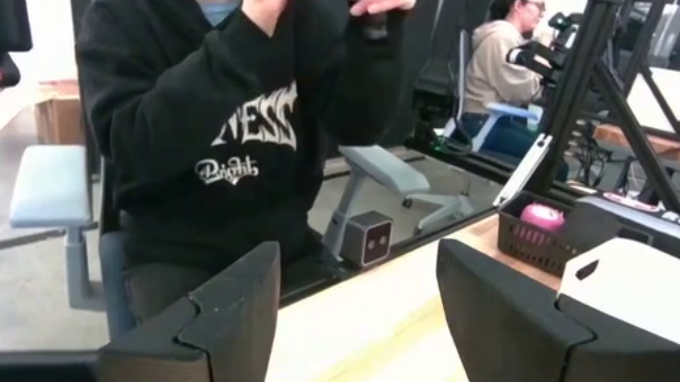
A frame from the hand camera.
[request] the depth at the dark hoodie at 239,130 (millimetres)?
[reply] 533
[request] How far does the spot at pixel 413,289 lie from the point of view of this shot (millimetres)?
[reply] 450
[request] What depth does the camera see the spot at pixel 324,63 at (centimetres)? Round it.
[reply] 57
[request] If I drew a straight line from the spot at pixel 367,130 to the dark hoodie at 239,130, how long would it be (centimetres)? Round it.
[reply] 16
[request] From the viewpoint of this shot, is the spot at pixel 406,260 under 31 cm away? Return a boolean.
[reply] False
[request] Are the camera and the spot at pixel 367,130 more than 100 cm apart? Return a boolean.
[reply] False
